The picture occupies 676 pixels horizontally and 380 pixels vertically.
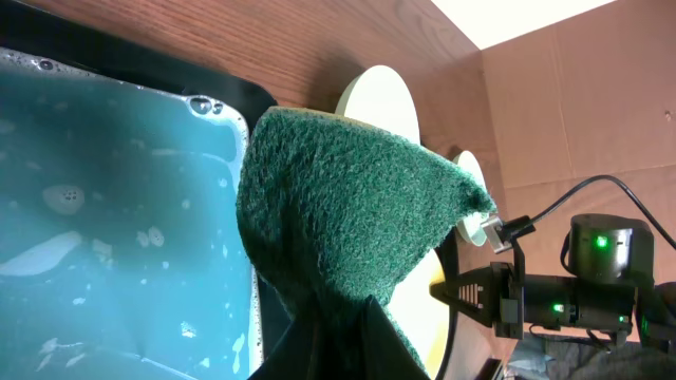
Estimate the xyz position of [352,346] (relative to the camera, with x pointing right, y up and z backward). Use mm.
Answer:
(3, -38, -84)

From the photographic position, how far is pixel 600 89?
0.838m

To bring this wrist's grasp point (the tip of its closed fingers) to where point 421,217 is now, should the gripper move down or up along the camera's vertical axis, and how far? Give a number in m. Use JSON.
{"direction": "up", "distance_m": 0.026}

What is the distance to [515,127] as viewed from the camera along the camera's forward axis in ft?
3.095

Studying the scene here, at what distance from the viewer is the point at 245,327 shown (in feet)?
0.812

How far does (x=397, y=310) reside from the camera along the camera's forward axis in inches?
16.09

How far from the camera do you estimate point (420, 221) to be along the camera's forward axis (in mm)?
94

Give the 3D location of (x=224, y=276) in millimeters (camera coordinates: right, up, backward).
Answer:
(-82, -60, -241)

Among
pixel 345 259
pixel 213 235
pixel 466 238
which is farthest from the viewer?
pixel 466 238

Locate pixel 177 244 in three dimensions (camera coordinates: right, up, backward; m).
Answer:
(-0.104, -0.034, -0.219)

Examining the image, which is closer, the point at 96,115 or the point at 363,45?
the point at 96,115

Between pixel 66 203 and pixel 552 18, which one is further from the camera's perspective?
pixel 552 18

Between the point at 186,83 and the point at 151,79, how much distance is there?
0.023m

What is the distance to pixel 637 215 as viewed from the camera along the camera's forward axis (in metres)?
0.802

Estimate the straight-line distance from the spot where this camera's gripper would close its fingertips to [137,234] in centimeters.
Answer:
15.9

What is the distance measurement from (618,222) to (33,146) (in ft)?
1.557

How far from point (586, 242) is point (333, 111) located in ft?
0.973

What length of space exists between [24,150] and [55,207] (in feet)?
0.100

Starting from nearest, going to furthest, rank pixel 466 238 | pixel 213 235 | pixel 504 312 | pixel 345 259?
pixel 345 259
pixel 213 235
pixel 504 312
pixel 466 238

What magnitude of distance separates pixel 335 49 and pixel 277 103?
152 mm

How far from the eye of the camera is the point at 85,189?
0.600 ft

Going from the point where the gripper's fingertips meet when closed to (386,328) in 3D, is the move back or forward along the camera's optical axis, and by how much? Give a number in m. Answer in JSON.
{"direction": "back", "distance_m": 0.024}

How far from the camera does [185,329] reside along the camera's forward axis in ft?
0.702

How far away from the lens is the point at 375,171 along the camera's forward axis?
0.292 ft

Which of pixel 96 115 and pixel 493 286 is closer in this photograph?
pixel 96 115

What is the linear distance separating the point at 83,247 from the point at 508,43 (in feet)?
3.530

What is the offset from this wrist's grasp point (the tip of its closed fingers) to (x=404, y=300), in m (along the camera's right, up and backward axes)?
(0.078, -0.100, -0.323)
